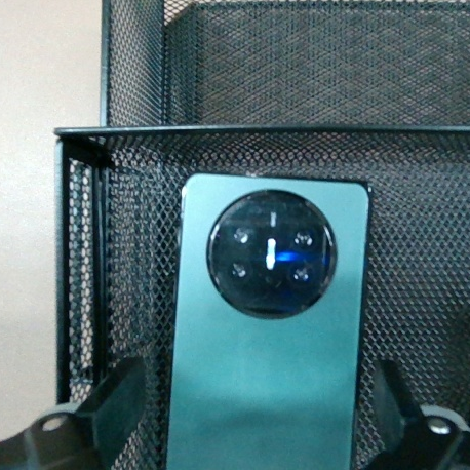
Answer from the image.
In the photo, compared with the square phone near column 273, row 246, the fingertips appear lower.
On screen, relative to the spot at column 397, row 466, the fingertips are higher.
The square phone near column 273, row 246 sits 0.059 metres from the gripper's fingertips.
